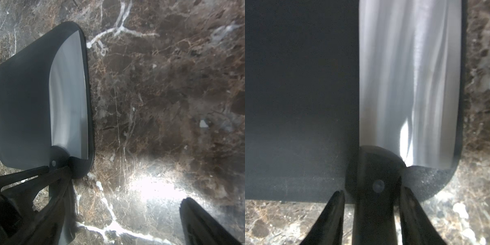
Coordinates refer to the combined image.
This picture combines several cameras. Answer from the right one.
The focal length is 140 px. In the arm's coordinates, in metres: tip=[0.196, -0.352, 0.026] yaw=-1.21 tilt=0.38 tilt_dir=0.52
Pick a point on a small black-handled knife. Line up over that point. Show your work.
Small black-handled knife: at (407, 85)
Spot straight below the gripper: (368, 194)
Offset right in the image ≈ 0.028 m
Offset up in the image ≈ 0.073 m
Image right, in the arm's axes = (cos(yaw), sin(yaw)) = (cos(-1.21), sin(-1.21)) = (0.353, -0.936)
Image up, in the arm's axes = (-sin(yaw), cos(yaw)) = (0.936, 0.353)
Move = offset right * image right + offset up * image up = 0.028 * (0.353, -0.936) + 0.073 * (0.936, 0.353) = (0.078, 0.000) m
New position = tip + move = (0.196, -0.352) + (0.078, 0.000) = (0.274, -0.352) m
Distance to move = sqrt(0.078^2 + 0.000^2) = 0.078 m
Already lined up (within 0.02 m)? 0.078 >= 0.02, so no
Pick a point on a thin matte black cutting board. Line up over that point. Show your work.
Thin matte black cutting board: at (259, 95)
Spot straight below the gripper: (368, 194)
Offset right in the image ≈ -0.087 m
Offset up in the image ≈ 0.068 m
Image right, in the arm's axes = (cos(yaw), sin(yaw)) = (cos(-1.21), sin(-1.21)) = (0.353, -0.936)
Image up, in the arm's axes = (-sin(yaw), cos(yaw)) = (0.936, 0.353)
Move = offset right * image right + offset up * image up = -0.087 * (0.353, -0.936) + 0.068 * (0.936, 0.353) = (0.033, 0.105) m
New position = tip + move = (0.196, -0.352) + (0.033, 0.105) = (0.229, -0.247) m
Distance to move = sqrt(0.033^2 + 0.105^2) = 0.110 m
Already lined up (within 0.02 m)? 0.110 >= 0.02, so no
